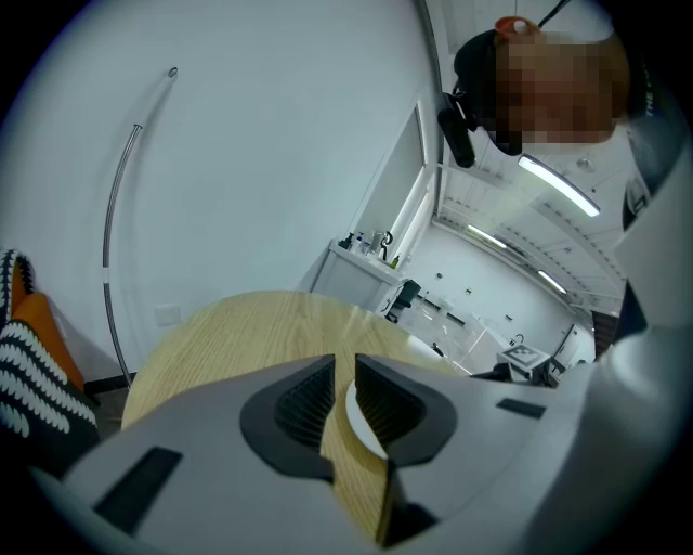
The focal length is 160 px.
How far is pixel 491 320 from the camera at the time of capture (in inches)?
156.52

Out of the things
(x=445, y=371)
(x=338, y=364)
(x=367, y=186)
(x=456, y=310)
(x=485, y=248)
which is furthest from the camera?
(x=456, y=310)

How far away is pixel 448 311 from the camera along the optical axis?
4.456 metres

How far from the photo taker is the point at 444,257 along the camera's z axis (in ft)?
14.396

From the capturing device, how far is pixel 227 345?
189 mm

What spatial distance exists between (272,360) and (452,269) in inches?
206.85

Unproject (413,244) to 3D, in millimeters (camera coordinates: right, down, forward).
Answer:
(1732, -852, 4014)

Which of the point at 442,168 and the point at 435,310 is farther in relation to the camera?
the point at 435,310

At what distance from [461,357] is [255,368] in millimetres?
3343

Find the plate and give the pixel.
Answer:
[364,425]

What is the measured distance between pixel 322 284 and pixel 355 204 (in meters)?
0.608

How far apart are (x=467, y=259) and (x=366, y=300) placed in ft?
15.406

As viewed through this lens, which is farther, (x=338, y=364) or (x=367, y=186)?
(x=367, y=186)

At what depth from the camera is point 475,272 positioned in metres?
4.065

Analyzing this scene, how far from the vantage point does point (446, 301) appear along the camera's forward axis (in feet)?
14.643

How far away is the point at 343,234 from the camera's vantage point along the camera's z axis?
3.780 feet

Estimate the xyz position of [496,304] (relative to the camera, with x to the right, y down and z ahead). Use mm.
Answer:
(4536, 812, 3873)

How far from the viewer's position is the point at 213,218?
17.11 inches
